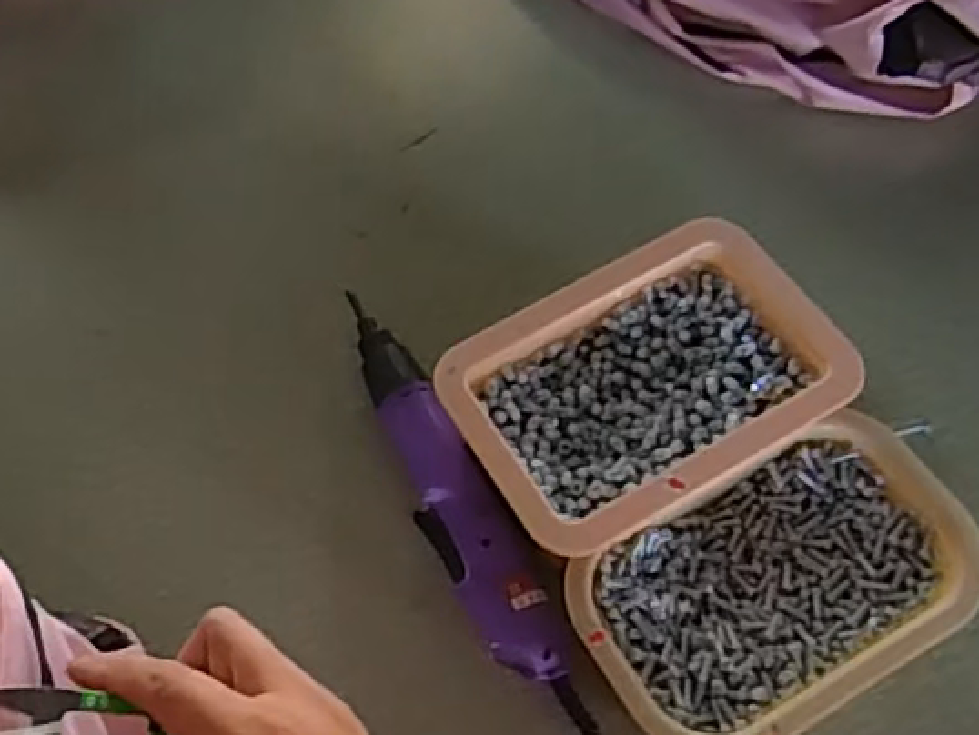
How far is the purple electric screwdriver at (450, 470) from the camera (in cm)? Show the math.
Edges: (347, 294), (561, 675)
Actual span parallel to the image plane ≈ 26.6 cm
Span in pixels = sqrt((561 - 347)^2 + (675 - 294)^2) = 437 px
Focal length ≈ 1010 px
Distance from the camera = focal length * actual span / span in pixels = 1010 * 26.6 / 437 = 61.5 cm
